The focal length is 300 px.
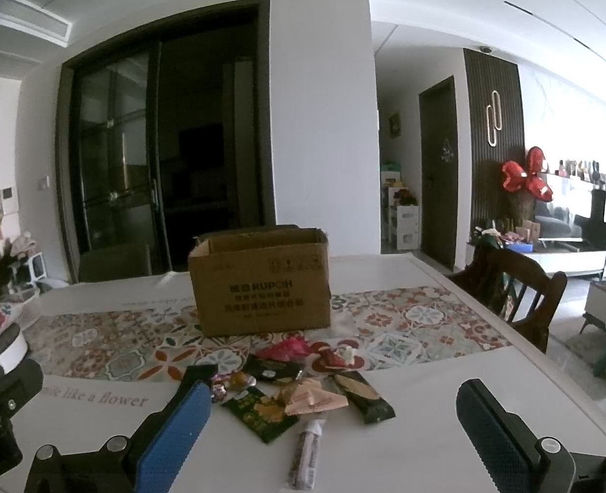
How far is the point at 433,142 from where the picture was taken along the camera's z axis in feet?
10.556

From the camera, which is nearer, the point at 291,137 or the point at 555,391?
the point at 555,391

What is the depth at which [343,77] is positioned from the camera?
1520 mm

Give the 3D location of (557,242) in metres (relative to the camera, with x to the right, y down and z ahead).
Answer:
(2.724, -0.165, 2.390)

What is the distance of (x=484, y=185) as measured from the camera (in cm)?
240.5

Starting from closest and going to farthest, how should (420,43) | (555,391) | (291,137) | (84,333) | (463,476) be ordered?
(463,476), (555,391), (84,333), (291,137), (420,43)

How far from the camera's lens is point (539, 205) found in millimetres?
2333

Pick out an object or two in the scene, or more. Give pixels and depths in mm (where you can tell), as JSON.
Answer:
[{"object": "dark bar", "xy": [365, 396], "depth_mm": 304}, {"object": "green packet", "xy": [259, 413], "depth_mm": 298}, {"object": "long clear-wrapped stick", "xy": [305, 457]}, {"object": "open cardboard box", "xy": [260, 287], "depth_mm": 480}, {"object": "orange wrapper", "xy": [314, 399], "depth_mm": 285}, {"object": "bench", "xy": [402, 466], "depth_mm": 215}]

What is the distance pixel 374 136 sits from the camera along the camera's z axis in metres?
1.606

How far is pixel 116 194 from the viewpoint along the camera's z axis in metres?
1.739

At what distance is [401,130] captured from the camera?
3962mm

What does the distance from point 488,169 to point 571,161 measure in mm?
1247

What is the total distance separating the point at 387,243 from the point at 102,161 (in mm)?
3348

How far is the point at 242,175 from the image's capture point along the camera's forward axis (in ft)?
5.897

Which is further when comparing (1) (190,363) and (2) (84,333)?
(2) (84,333)

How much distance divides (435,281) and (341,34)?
5.115ft

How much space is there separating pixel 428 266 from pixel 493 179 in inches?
88.19

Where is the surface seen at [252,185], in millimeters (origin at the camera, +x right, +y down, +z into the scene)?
(-313, -377, 1800)
